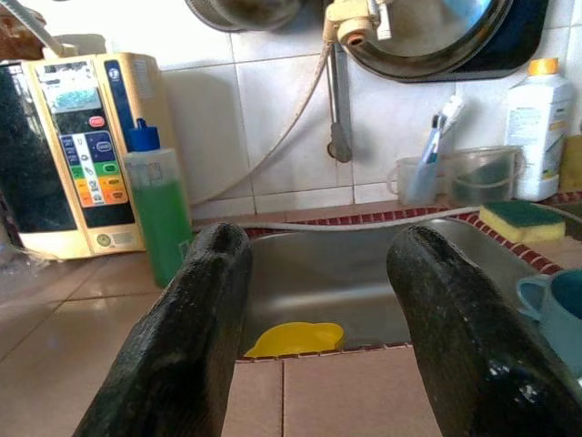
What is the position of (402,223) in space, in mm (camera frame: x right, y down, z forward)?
(181, 11, 610)

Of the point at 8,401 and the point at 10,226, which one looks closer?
the point at 8,401

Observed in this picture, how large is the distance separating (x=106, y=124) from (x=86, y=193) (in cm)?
10.0

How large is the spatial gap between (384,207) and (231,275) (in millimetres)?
616

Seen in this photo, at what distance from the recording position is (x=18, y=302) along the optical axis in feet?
1.538

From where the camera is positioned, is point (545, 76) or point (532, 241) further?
point (545, 76)

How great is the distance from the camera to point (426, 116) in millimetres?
653

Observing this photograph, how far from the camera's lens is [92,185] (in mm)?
492

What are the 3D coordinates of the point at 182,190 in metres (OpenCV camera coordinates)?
(-0.135, -0.032, 0.448)

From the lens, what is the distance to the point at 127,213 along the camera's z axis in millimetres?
508

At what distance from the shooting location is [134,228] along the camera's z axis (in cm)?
51.7

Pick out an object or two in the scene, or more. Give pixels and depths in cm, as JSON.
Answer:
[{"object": "yellow cloth", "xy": [296, 340], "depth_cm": 51.1}]

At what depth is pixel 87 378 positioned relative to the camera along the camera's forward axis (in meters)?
0.324

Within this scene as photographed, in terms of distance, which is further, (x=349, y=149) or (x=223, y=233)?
(x=349, y=149)

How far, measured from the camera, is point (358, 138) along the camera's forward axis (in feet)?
2.175

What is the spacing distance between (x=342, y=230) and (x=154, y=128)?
1.102 feet

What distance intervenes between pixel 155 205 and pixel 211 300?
1.260 ft

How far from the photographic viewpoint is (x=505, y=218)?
49.8 cm
